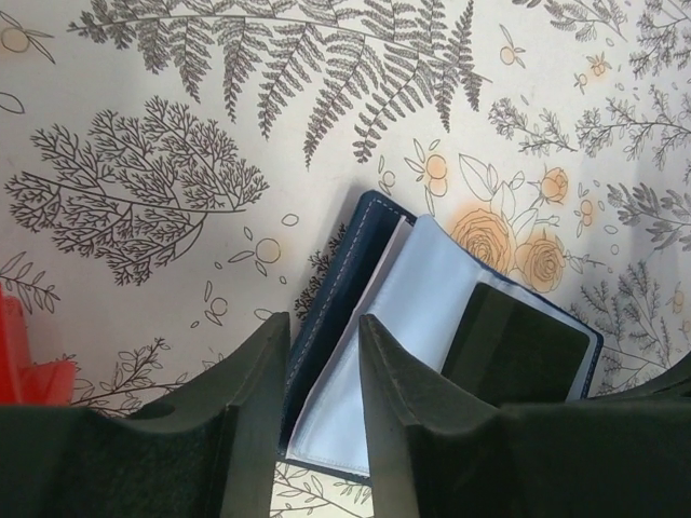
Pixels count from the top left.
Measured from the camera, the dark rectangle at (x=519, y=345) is 7.9 inches away.
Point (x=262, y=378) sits 3.6 inches from the camera.
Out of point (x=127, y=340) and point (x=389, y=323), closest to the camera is point (x=127, y=340).
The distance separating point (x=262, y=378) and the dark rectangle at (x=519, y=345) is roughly 5.6 inches.
